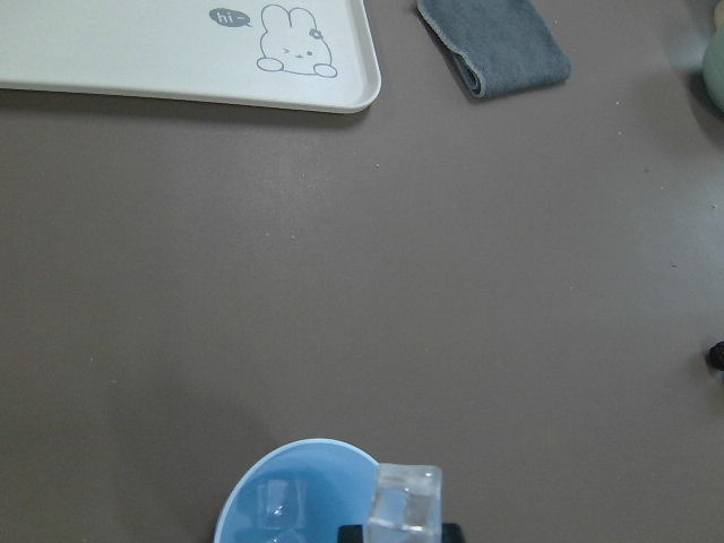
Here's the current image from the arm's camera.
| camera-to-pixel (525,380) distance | 353 mm |
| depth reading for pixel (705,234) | 483 mm |
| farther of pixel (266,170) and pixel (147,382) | pixel (266,170) |
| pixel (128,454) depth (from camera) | 254 mm |
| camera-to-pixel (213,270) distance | 302 mm |
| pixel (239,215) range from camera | 321 mm |
